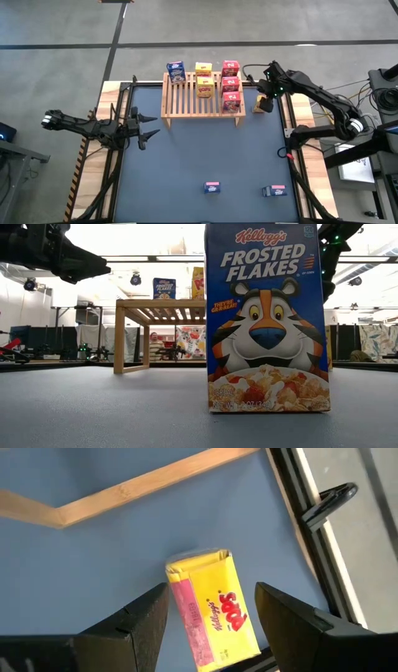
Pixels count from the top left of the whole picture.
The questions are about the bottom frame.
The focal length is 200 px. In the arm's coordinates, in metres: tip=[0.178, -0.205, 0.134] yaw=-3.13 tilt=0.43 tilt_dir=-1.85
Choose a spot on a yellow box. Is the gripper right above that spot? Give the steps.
Yellow box: pixel (213, 611)
Going straight down, the gripper lands at: (209, 588)
Error right in the picture ≈ 0.003 m
Error up in the picture ≈ -0.015 m
Picture right, in the arm's axes = (cos(yaw), sin(yaw)) = (cos(-3.13), sin(-3.13)) = (-1.000, -0.012)
Picture up, in the arm's axes = (-sin(yaw), cos(yaw)) = (0.012, -1.000)
Move = error right × picture right + error up × picture up = 0.003 × (-1.000, -0.012) + (-0.015) × (0.012, -1.000) = (-0.003, 0.015) m
Target = tip + move = (0.178, -0.205) + (-0.003, 0.015) = (0.175, -0.190) m
Length of the move = √((-0.003)² + 0.015²) = 0.015 m
Lined up (within 0.02 m)? 0.015 < 0.02, so yes
